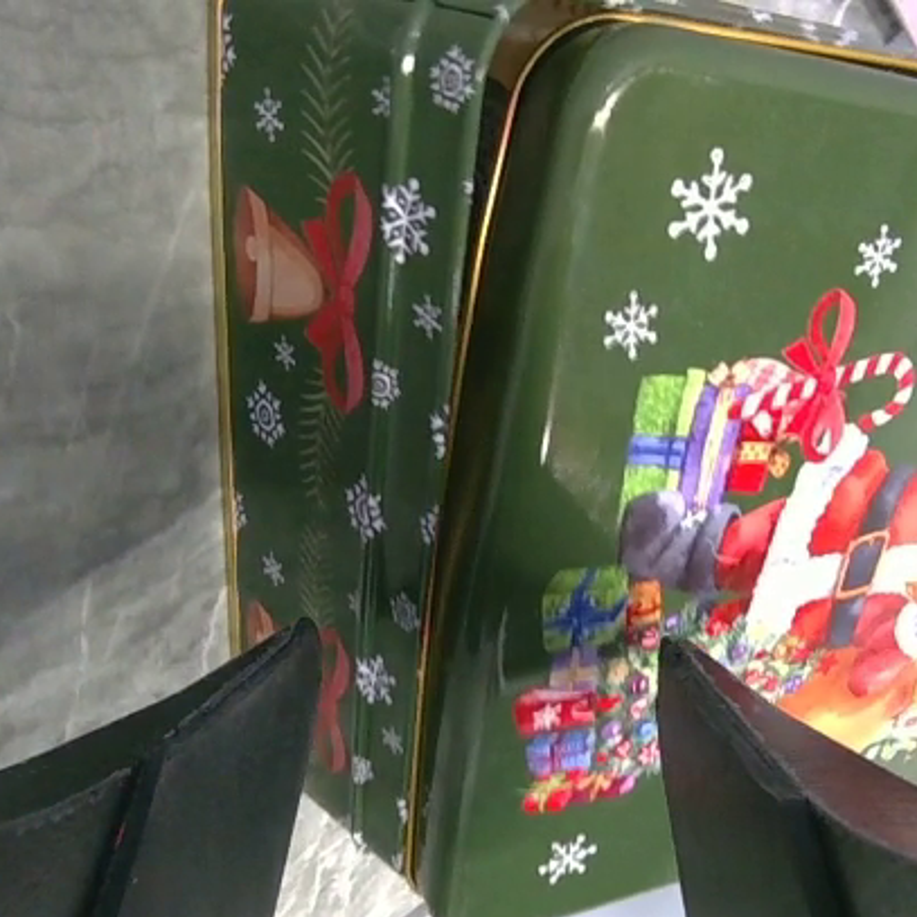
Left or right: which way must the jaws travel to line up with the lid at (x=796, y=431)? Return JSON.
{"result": "right"}

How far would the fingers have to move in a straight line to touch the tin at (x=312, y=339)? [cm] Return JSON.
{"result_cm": 5.8}

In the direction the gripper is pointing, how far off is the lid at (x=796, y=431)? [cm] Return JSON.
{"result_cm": 2.6}

